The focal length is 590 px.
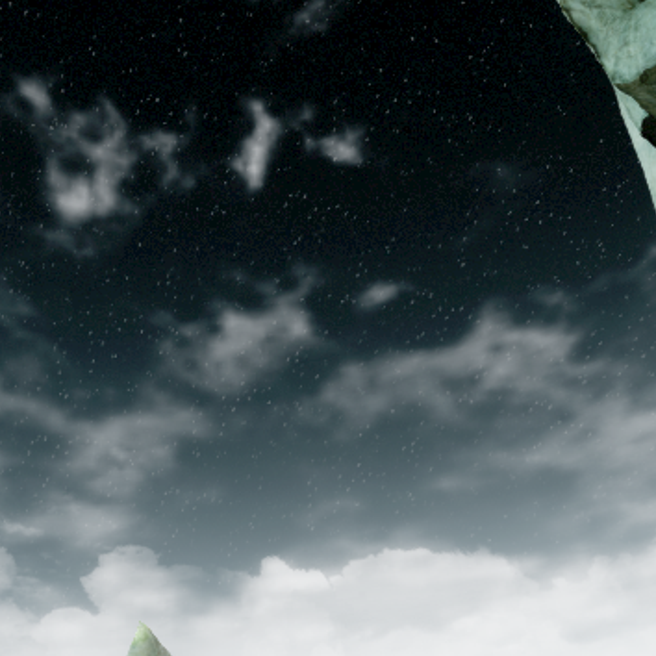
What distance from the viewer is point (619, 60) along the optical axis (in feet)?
23.0

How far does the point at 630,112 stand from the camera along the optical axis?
878 cm

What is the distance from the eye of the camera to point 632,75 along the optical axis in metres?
6.93

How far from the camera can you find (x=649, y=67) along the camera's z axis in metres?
6.77

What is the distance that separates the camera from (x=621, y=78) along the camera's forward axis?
23.1 ft

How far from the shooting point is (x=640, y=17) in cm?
676

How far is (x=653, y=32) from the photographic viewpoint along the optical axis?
6.68 meters
